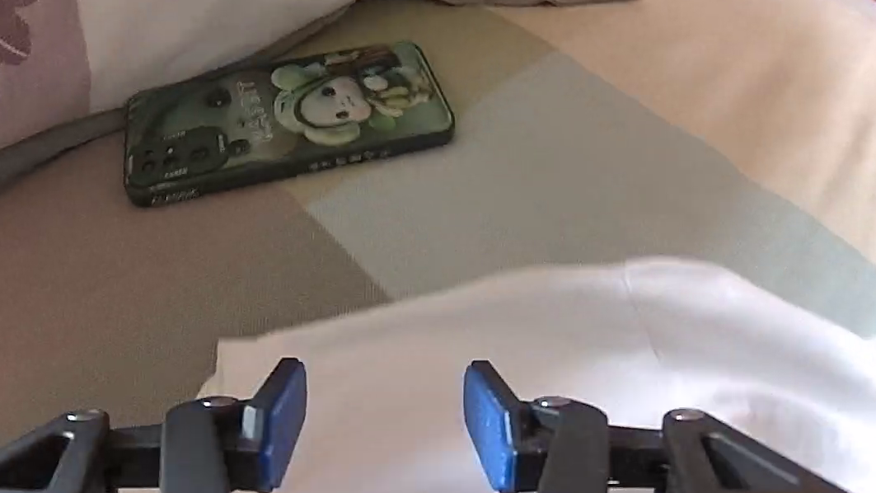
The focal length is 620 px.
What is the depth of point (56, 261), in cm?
25.4
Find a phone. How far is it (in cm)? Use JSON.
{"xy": [249, 124], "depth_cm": 28.8}
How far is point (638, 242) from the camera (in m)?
0.242
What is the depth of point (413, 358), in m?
0.210
